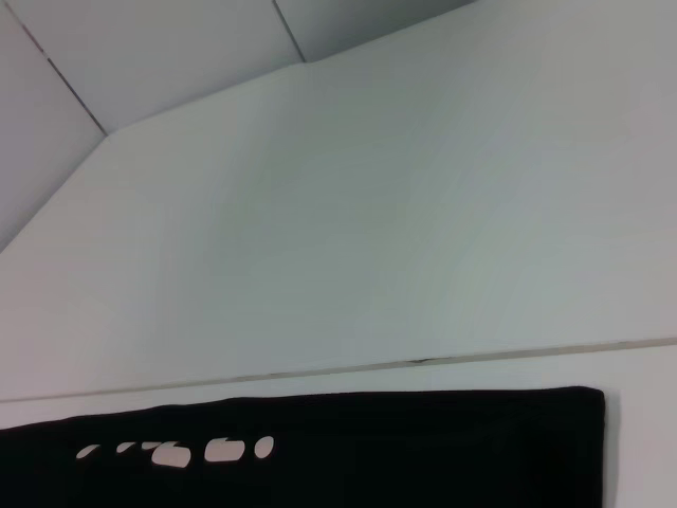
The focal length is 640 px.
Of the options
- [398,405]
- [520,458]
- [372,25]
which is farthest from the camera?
[372,25]

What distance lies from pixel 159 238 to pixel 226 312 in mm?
217

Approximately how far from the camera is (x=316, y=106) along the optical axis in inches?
31.46

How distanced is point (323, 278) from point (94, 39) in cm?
68.3

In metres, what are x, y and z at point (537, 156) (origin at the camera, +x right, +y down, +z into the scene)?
(0.152, -0.079, 0.508)

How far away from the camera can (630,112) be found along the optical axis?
0.497 m

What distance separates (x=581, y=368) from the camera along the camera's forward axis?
0.345m

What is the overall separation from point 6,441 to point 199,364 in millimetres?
180

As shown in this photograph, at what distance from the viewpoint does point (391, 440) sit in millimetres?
354

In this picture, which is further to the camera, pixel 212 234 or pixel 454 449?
pixel 212 234

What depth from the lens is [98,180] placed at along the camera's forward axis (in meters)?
0.966

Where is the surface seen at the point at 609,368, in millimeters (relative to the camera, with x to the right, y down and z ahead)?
(138, 59, 338)

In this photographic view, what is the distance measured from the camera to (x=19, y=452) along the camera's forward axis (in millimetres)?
512

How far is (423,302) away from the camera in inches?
17.35

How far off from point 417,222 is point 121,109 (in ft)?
2.394

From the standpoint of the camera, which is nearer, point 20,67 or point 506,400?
point 506,400

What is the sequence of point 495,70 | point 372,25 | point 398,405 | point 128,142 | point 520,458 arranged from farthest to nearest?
point 128,142, point 372,25, point 495,70, point 398,405, point 520,458

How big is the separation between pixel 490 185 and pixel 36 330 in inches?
19.44

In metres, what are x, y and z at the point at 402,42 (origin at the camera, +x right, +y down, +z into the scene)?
(0.074, -0.274, 0.827)

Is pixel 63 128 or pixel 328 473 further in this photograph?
pixel 63 128

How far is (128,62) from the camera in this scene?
3.278ft

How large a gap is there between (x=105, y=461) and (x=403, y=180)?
1.080 feet

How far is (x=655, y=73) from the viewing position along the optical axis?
0.522 metres
